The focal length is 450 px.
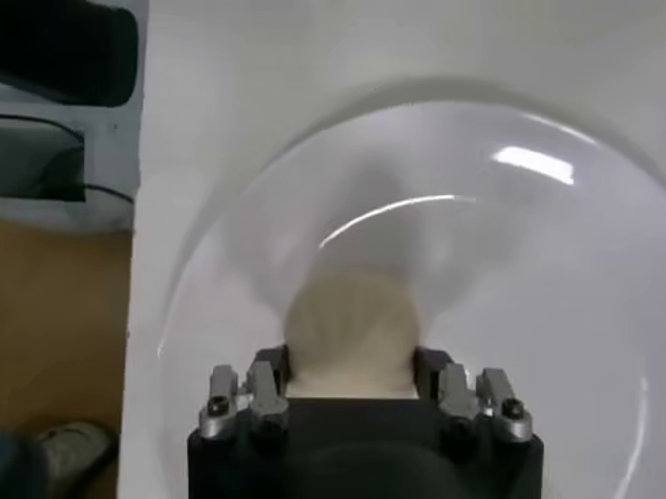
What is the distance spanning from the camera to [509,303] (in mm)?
260

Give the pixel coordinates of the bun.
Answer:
[351,332]

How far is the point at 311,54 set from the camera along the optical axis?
0.27 meters

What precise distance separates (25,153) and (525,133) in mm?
888

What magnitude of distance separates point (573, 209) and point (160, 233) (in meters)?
0.24

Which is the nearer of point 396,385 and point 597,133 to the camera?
point 396,385

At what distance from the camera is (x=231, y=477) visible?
5.02 inches

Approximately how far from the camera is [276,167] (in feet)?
0.78

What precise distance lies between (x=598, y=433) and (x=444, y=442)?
171 mm

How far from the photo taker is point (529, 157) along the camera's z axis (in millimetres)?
246

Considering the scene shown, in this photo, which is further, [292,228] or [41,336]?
[41,336]

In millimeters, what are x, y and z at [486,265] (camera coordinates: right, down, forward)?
(88, 9, 259)

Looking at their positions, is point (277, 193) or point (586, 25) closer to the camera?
point (277, 193)

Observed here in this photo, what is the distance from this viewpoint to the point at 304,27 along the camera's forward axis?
0.27m

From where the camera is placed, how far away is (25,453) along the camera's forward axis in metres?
0.90

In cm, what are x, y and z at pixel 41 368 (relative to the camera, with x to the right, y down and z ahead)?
(-68.8, 28.0, 104.3)

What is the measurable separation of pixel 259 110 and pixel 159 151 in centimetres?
6.5

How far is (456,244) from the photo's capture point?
0.26 meters
